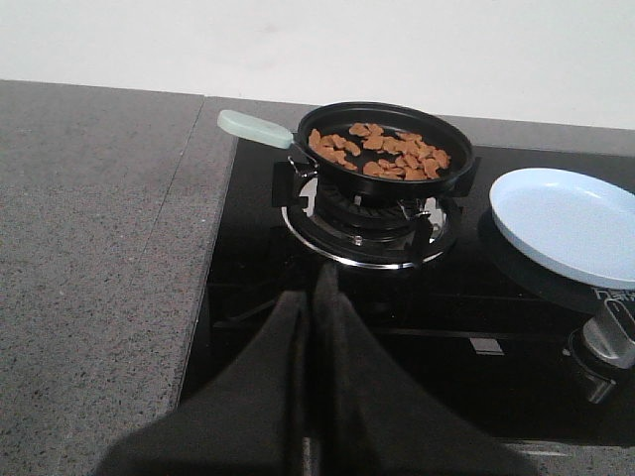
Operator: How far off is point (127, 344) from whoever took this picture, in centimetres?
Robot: 35.1 centimetres
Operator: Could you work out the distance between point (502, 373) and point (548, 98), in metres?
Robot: 0.518 metres
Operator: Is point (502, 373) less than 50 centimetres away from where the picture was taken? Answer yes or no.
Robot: yes
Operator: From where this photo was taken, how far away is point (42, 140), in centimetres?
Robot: 56.3 centimetres
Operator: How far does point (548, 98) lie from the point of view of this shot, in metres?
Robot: 0.732 metres
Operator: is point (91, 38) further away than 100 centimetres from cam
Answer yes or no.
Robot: no
